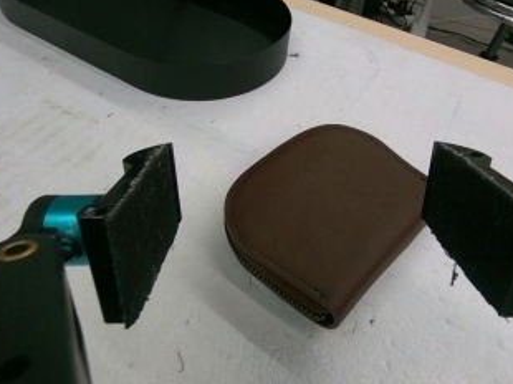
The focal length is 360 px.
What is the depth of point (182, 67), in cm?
24.4
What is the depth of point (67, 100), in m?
0.257
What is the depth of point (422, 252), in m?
0.197
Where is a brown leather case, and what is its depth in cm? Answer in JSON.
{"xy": [323, 204], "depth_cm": 17.9}
